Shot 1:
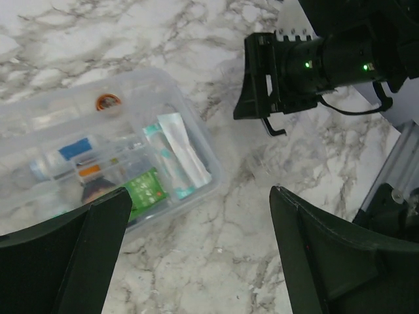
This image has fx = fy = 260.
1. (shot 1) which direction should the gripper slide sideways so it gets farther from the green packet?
right
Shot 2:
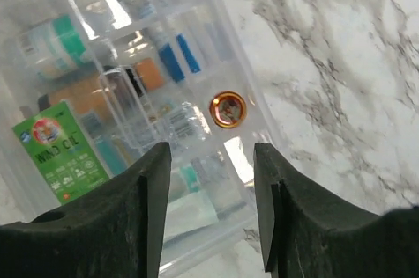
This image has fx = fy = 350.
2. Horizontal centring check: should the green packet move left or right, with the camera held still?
right
